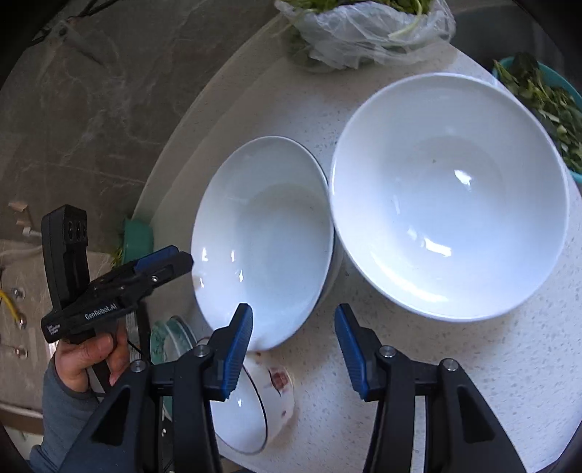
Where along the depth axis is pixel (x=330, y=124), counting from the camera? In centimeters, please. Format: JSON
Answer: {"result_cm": 18.2}
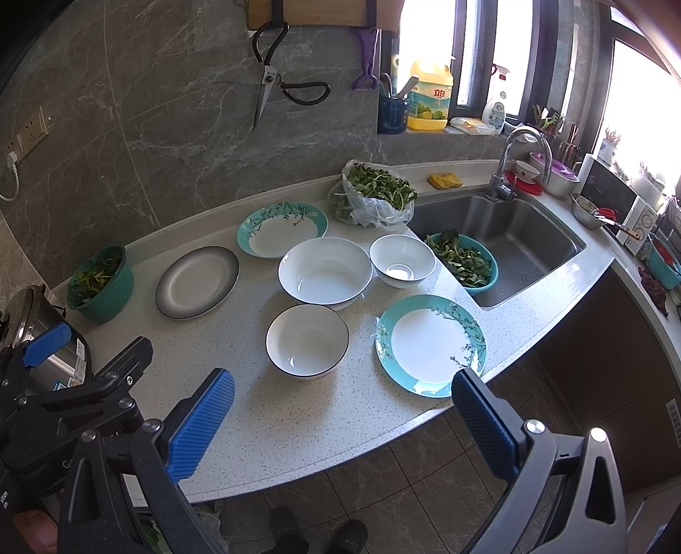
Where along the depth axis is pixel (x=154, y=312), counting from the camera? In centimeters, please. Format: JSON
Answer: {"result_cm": 44.3}
